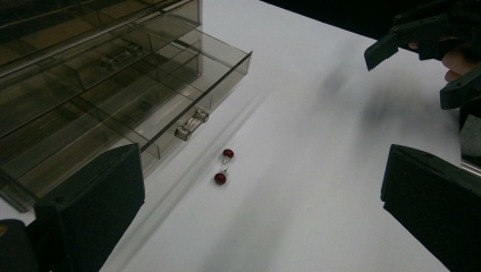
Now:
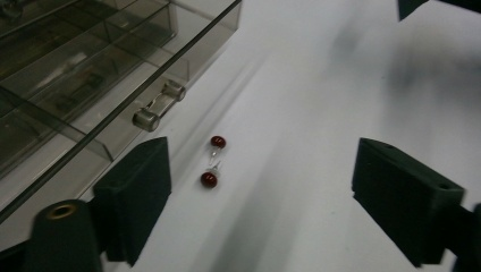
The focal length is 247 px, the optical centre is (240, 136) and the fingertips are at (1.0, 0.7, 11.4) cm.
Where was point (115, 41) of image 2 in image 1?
[161, 80]
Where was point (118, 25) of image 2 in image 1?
[165, 70]
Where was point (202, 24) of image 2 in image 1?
[222, 69]
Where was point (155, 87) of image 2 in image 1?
[189, 113]
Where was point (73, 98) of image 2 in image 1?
[131, 117]
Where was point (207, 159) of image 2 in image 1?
[220, 165]
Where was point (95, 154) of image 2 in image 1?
[147, 152]
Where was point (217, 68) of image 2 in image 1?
[231, 100]
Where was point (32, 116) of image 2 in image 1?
[108, 128]
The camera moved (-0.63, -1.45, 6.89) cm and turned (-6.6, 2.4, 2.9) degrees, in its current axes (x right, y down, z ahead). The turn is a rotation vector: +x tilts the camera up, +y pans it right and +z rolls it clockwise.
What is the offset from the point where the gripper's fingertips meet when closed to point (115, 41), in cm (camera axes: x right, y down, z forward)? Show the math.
Same point in image 1: (161, 80)
Lens distortion: small
With the camera's turn undone = (161, 80) rotated by (6.6, -2.4, -2.9) degrees = (143, 53)
Disparity in x = 143 − 115 = 28 px
Pixels from centre = 143 − 240 = -97 px
Depth = (focal length × move right − pixels from centre × move ahead) / disparity = (247 × (-0.63) − (-97) × 6.89) / 28 = (-155.61 − (-668.33)) / 28 = 512.72 / 28 = 18.3 cm
Right of the camera ≈ -9.4 cm
Down from the camera ≈ -7.1 cm
From the fingertips = (right, down, depth) − fingertips = (-9.4, -7.1, 18.3) − (1.0, 0.7, 11.4) = (-10.4, -7.8, 6.9) cm
Between the fingers? no
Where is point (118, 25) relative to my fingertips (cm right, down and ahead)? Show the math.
Same point in image 1: (165, 70)
Lens distortion: small
With the camera's turn undone = (165, 70) rotated by (6.6, -2.4, -2.9) degrees = (146, 42)
Disparity in x = 146 − 118 = 28 px
Pixels from centre = 146 − 240 = -94 px
Depth = (focal length × move right − pixels from centre × move ahead) / disparity = (247 × (-0.63) − (-94) × 6.89) / 28 = (-155.61 − (-647.66)) / 28 = 492.05 / 28 = 17.6 cm
Right of the camera = (x − centre x) × depth / focal length = (118 − 240) × 17.6 / 247 = -8.7 cm
Down from the camera = (y − centre y) × depth / focal length = (25 − 136) × 17.6 / 247 = -7.9 cm
From the fingertips = (right, down, depth) − fingertips = (-8.7, -7.9, 17.6) − (1.0, 0.7, 11.4) = (-9.7, -8.6, 6.2) cm
Between the fingers? no
